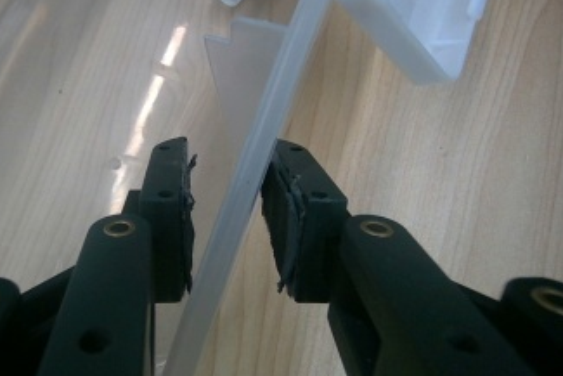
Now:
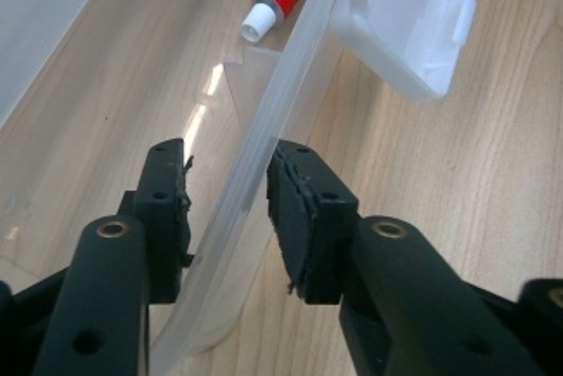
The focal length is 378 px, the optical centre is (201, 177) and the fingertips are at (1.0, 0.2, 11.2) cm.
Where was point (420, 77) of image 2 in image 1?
[431, 55]
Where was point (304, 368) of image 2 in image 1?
[286, 372]
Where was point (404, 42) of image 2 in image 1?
[412, 12]
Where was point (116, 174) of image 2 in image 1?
[73, 157]
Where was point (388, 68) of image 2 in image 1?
[397, 43]
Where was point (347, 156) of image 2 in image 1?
[334, 139]
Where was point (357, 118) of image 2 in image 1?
[345, 96]
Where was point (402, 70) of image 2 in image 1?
[413, 46]
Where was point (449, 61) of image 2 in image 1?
[463, 37]
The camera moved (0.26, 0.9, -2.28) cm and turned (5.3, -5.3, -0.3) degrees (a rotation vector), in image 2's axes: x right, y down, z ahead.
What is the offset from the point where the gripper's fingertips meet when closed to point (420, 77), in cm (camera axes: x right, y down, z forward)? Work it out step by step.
In image 1: (431, 55)
Lens distortion: small
Corrected for the turn = (431, 55) rotated by (-5.3, 5.3, 0.3) degrees = (476, 88)
Shift in x = 476 - 420 = 56 px
Pixels from centre = 476 - 201 = 275 px
Depth = (focal length * move right - pixels from centre * move ahead) / shift = (378 * 0.26 - 275 * (-2.28)) / 56 = (98.28 - (-627)) / 56 = 725.28 / 56 = 13.0 cm
Right of the camera ≈ 7.7 cm
Down from the camera ≈ -3.5 cm
Offset = (right, down, depth) - fingertips = (7.7, -3.5, 13.0) - (1.0, 0.2, 11.2) = (6.7, -3.7, 1.8) cm
Between the fingers? no
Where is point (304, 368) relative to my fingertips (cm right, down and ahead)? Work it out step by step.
In image 1: (286, 372)
Lens distortion: small
Corrected for the turn = (286, 372) rotated by (-5.3, 5.3, 0.3) degrees = (328, 425)
Shift in y = 425 - 368 = 57 px
Pixels from centre = 425 - 177 = 248 px
Depth = (focal length * move down - pixels from centre * move ahead) / shift = (378 * 0.9 - 248 * (-2.28)) / 57 = (340.2 - (-565.44)) / 57 = 905.64 / 57 = 15.9 cm
Right of the camera = (x - centre x) * depth / focal length = (304 - 201) * 15.9 / 378 = 4.3 cm
Down from the camera = (y - centre y) * depth / focal length = (368 - 177) * 15.9 / 378 = 8.0 cm
Offset = (right, down, depth) - fingertips = (4.3, 8.0, 15.9) - (1.0, 0.2, 11.2) = (3.3, 7.8, 4.7) cm
Between the fingers? no
